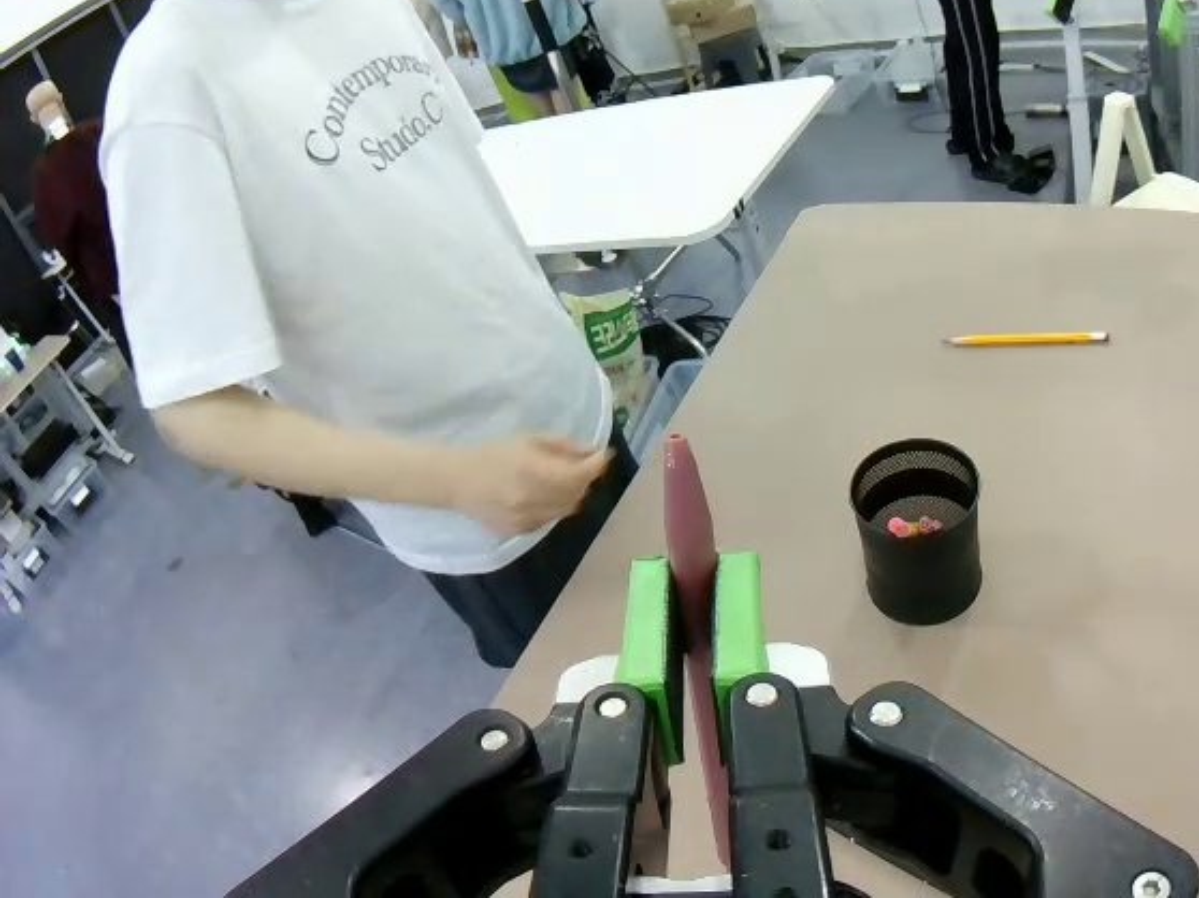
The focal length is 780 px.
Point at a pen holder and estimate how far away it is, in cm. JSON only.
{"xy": [925, 576], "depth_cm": 47.2}
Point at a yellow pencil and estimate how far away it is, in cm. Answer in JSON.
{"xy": [1019, 338], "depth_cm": 68.6}
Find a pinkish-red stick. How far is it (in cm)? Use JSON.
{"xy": [690, 533], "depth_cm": 14.3}
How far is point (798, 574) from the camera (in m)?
0.574
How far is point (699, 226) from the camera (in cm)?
103.9
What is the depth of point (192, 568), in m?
2.420
